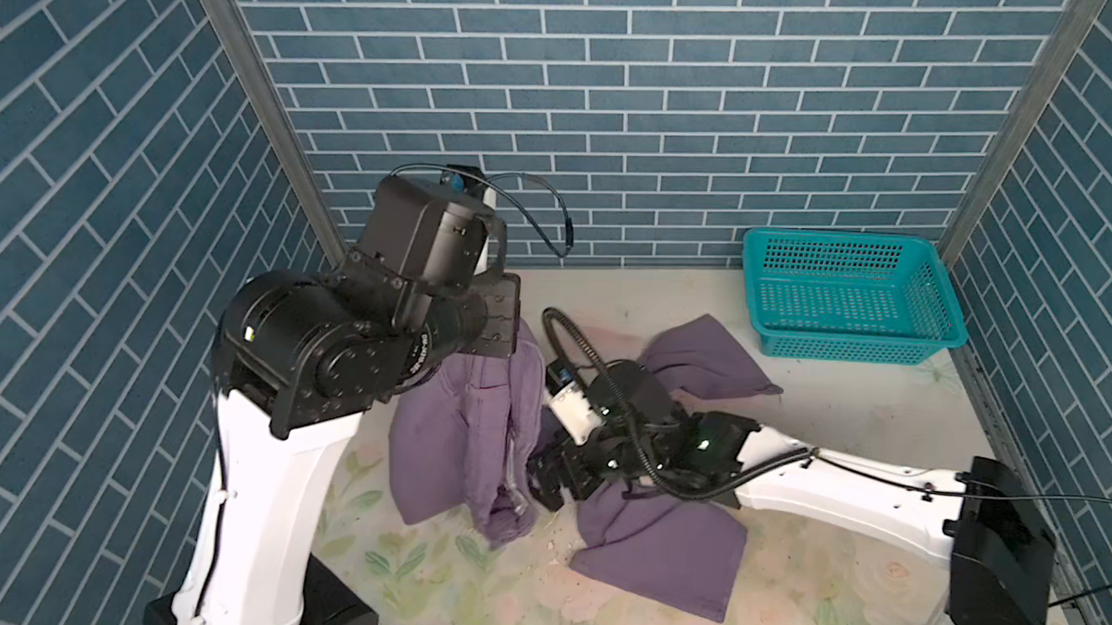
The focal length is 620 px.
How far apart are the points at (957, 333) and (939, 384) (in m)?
0.104
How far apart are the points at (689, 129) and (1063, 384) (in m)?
0.695
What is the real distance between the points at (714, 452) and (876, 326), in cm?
70.9
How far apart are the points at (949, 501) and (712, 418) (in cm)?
21.3
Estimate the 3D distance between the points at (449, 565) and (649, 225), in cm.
68.5
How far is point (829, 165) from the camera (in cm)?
108.5
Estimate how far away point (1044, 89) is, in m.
0.959
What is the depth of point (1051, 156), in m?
0.953
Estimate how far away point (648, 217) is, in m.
1.176
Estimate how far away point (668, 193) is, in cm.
112.9
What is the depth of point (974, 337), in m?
1.170
